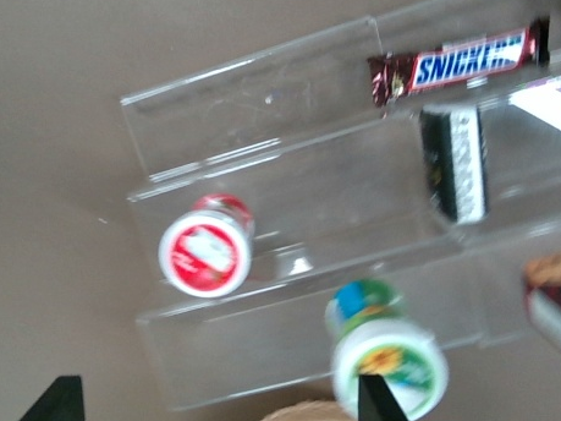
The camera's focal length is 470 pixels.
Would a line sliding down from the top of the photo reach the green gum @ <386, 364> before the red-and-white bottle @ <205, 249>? no
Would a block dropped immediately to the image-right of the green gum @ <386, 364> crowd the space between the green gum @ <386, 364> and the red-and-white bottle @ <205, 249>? no
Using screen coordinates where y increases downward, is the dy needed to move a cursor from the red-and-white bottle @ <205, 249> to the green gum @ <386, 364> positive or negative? positive
